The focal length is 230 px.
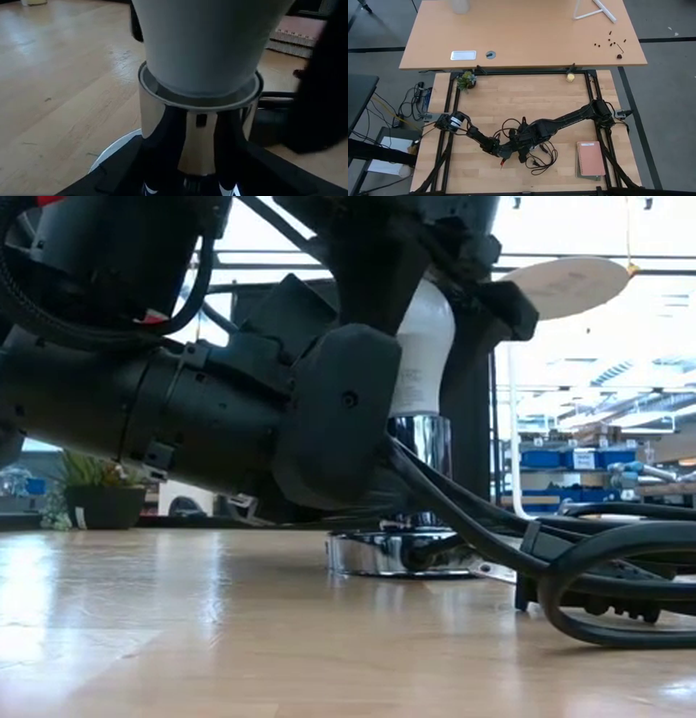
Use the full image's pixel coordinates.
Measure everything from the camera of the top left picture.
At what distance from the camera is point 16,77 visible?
0.22 meters

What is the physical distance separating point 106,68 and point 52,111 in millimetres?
84

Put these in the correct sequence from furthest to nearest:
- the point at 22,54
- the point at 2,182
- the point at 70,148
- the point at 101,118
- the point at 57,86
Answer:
the point at 22,54
the point at 57,86
the point at 101,118
the point at 70,148
the point at 2,182

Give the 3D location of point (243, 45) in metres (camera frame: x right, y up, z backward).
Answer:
(0.018, 0.014, -0.063)

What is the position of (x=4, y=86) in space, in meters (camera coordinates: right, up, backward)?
(-0.156, 0.010, -0.208)

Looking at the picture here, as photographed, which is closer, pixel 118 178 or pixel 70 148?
pixel 118 178

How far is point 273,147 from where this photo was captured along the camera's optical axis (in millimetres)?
171

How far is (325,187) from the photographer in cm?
6.2

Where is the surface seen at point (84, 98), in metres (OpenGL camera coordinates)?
(-0.080, -0.001, -0.204)

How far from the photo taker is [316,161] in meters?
0.17

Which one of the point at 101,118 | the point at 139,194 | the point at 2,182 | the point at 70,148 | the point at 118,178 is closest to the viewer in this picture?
the point at 118,178

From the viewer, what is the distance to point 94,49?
29.4 centimetres

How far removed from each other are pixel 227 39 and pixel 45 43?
302 mm

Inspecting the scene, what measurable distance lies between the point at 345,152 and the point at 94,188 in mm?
190

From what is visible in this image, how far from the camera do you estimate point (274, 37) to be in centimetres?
32.3

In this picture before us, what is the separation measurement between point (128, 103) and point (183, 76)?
141mm

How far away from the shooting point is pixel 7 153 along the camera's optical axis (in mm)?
146

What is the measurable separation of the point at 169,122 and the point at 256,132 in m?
0.10

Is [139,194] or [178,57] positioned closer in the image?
[178,57]

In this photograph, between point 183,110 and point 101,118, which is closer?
point 183,110

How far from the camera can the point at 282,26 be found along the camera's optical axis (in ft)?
1.12

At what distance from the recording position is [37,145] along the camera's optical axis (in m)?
0.15

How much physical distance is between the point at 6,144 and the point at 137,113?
0.09m
